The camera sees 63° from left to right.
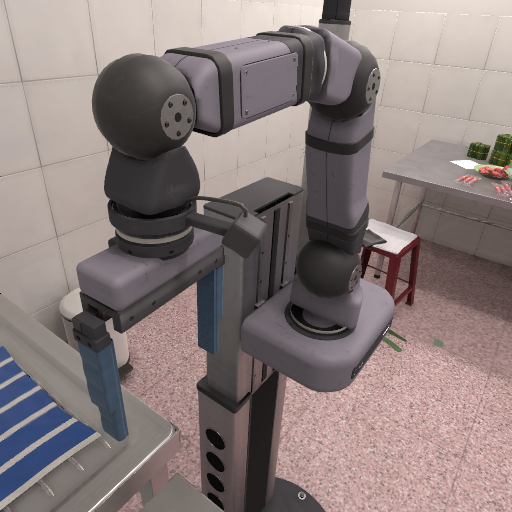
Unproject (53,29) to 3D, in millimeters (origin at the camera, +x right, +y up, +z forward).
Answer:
(-710, 794, 1451)

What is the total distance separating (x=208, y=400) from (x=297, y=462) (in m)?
0.857

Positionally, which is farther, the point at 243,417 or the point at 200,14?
the point at 200,14

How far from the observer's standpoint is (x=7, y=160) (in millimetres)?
1474

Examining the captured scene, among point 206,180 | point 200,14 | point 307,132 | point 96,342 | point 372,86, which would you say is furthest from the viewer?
point 206,180

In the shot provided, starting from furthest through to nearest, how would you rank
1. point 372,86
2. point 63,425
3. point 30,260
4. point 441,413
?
point 441,413, point 30,260, point 63,425, point 372,86

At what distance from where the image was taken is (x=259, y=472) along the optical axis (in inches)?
43.90

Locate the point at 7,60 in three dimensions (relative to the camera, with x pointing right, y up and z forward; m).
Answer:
(-0.821, 0.646, 1.368)

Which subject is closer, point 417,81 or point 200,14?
point 200,14

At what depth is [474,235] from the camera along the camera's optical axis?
9.729ft

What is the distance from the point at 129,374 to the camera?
1.898 m

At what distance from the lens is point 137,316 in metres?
0.327

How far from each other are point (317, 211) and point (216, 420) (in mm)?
543

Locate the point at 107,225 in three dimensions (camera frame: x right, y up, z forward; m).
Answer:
(-0.691, 0.142, 1.927)

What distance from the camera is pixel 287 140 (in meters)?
2.960

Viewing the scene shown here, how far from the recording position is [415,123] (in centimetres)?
290.8

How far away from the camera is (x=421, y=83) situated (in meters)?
2.787

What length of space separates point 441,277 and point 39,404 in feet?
8.542

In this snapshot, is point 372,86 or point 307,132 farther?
point 307,132

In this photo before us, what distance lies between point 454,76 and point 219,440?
106.15 inches

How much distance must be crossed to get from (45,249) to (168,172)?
1.630m

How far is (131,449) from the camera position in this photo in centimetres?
60.7

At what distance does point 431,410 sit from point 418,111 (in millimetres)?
2015
